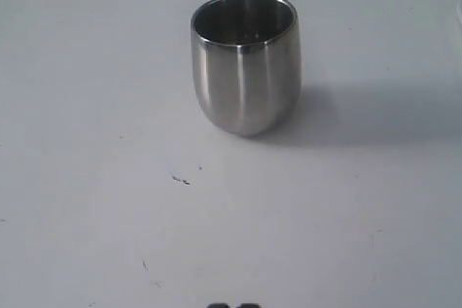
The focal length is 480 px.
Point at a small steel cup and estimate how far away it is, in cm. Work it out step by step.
Location: (245, 48)
Edges: (193, 69), (300, 65)
Size in pixels = sqrt((300 - 193)**2 + (69 - 65)**2) = 107 px
Physical size ~ 6.9 cm
Depth = focal length * physical size / size in pixels = 480 * 6.9 / 107 = 31.0 cm
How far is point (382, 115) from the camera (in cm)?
35.0
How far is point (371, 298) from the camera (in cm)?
24.7
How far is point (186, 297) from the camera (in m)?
0.257
